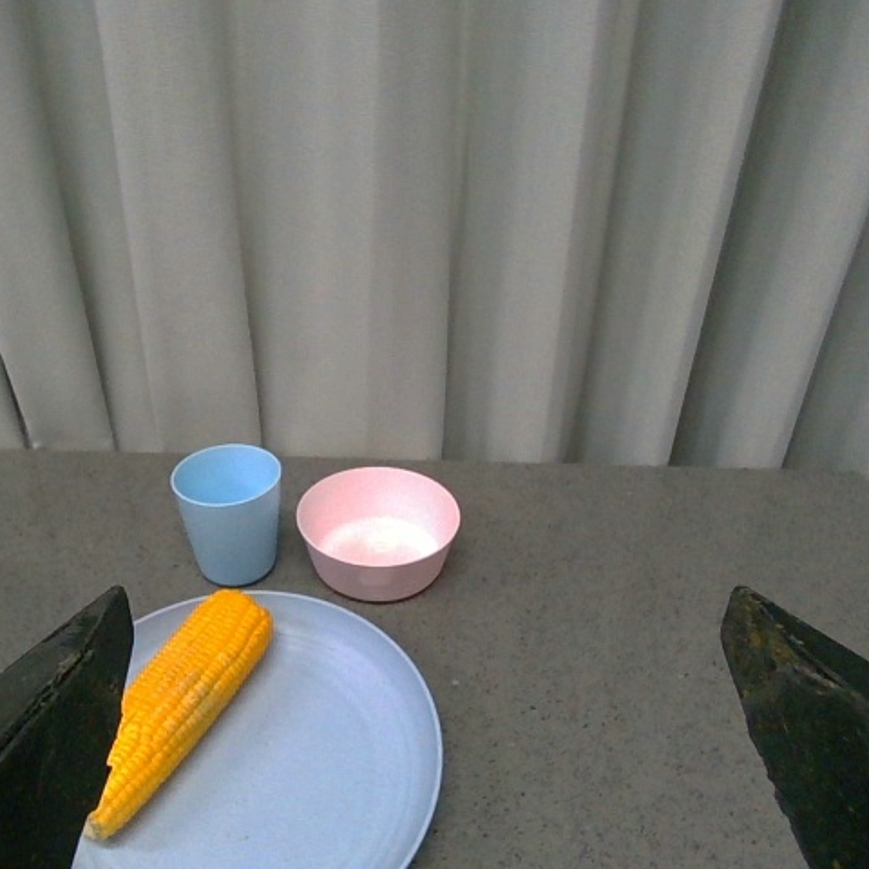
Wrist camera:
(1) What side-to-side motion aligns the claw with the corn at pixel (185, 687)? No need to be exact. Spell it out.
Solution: Left by ten centimetres
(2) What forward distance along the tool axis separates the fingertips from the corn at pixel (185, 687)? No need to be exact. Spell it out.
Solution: Nineteen centimetres
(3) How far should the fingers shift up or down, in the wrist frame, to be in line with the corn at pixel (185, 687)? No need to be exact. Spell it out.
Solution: Down by twenty-four centimetres
